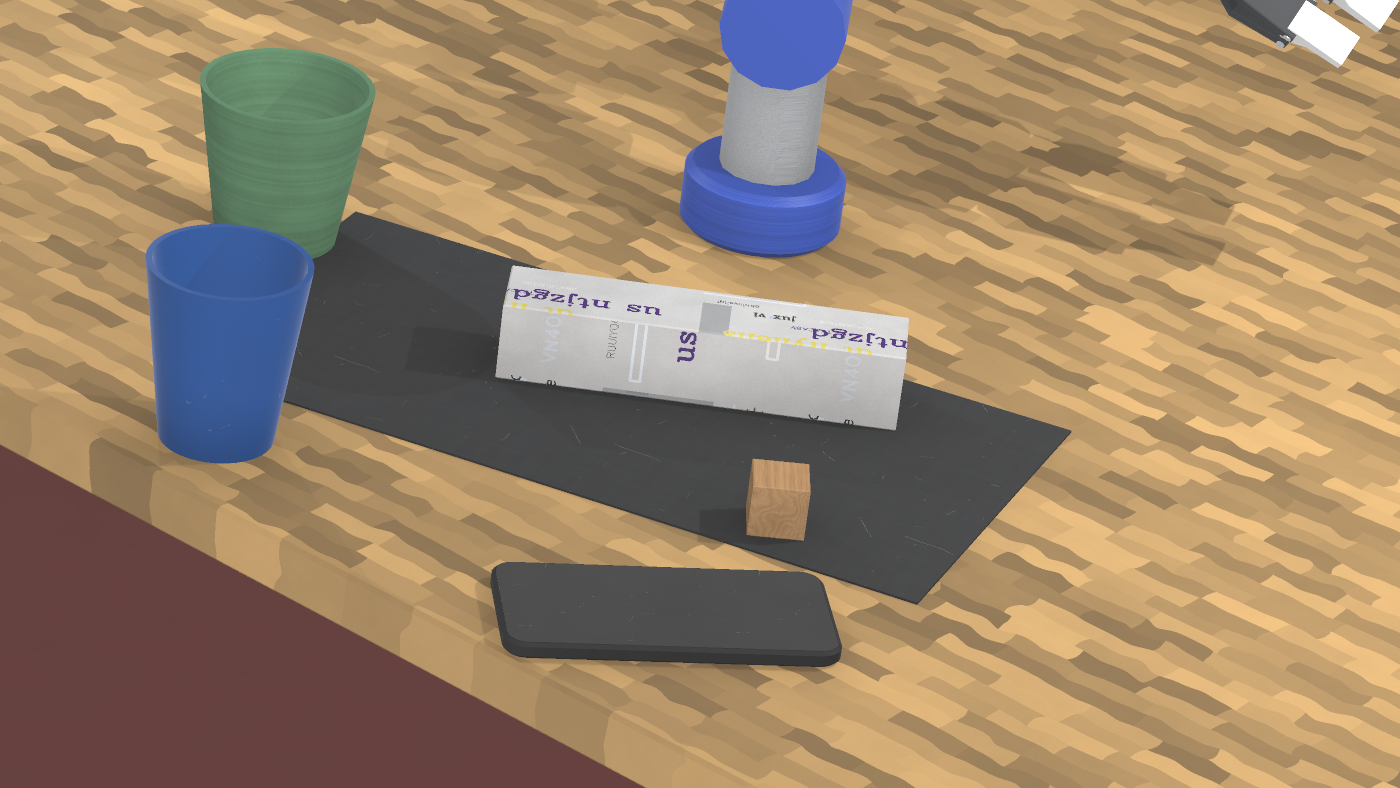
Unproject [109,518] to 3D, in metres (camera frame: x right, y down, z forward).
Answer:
(-0.471, 0.099, 4.275)

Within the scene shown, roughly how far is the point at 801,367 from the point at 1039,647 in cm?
22.9

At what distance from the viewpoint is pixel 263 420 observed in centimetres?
251.7

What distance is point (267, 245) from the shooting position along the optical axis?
253.3 centimetres

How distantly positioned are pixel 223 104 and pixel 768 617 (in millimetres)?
433

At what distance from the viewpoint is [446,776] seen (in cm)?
399.2

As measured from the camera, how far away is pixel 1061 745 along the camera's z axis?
238.0cm

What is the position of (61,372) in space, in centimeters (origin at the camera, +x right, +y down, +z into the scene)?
(-30.8, -1.0, 258.1)

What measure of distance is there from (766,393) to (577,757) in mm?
1450

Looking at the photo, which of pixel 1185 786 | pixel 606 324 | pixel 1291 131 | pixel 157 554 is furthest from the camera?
pixel 157 554

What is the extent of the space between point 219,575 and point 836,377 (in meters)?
1.671

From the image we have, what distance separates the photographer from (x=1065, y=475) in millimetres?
2606

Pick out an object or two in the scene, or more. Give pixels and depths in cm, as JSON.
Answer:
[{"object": "cube", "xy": [778, 499], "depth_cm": 250.5}, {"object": "cup", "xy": [223, 336], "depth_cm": 247.8}]

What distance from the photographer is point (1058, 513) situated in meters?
2.571

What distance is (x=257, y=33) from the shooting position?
295.6 cm

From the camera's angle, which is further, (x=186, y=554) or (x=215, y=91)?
(x=186, y=554)

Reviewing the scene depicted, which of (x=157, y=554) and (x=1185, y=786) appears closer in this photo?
(x=1185, y=786)

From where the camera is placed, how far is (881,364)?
8.555 ft
